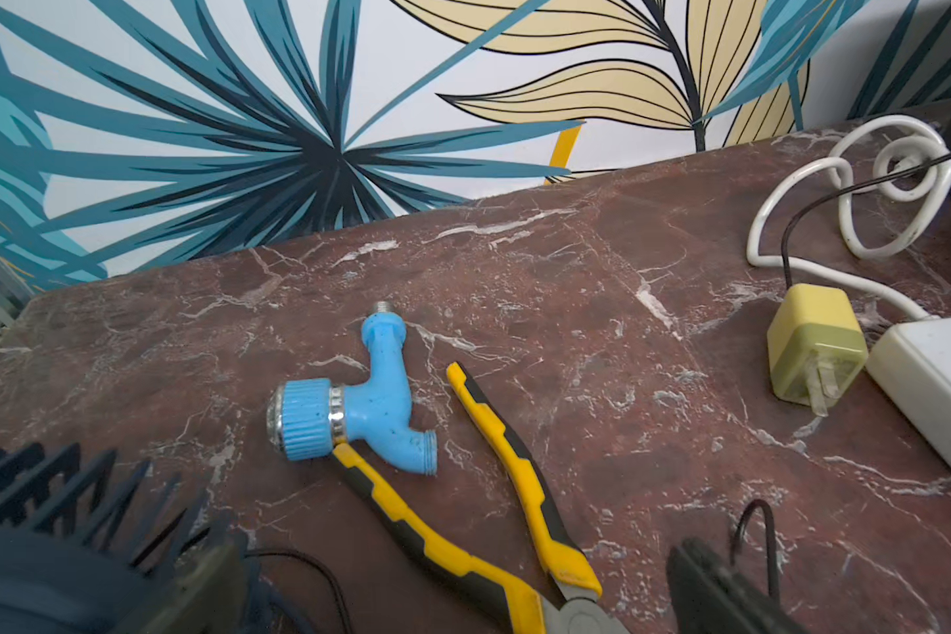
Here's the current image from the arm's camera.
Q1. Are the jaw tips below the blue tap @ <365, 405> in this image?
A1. yes

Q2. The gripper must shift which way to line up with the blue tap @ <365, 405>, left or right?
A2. left

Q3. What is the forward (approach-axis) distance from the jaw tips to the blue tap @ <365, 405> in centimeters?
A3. 11.7 cm

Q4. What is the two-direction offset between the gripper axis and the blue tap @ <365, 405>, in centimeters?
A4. 4.5 cm left / 5.6 cm down

